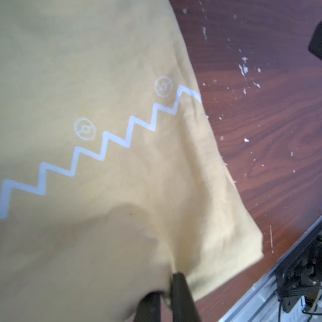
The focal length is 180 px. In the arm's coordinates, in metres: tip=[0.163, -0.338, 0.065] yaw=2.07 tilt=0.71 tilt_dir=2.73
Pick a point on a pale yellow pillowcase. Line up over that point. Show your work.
Pale yellow pillowcase: pixel (76, 83)
Going straight down, the gripper lands at: (167, 267)
Gap right in the picture ~ -0.034 m
Gap up in the picture ~ 0.094 m
Picture right, in the arm's axes = (cos(yaw), sin(yaw)) = (cos(2.07), sin(2.07)) = (-0.479, 0.878)
Picture up, in the arm's axes = (-sin(yaw), cos(yaw)) = (-0.878, -0.479)
Move = gap right * picture right + gap up * picture up = -0.034 * (-0.479, 0.878) + 0.094 * (-0.878, -0.479) = (-0.066, -0.075) m
Target = tip + move = (0.163, -0.338) + (-0.066, -0.075) = (0.097, -0.413) m
Distance to move = sqrt((-0.066)**2 + (-0.075)**2) = 0.100 m
Already lined up (within 0.02 m)? 0.100 >= 0.02, so no
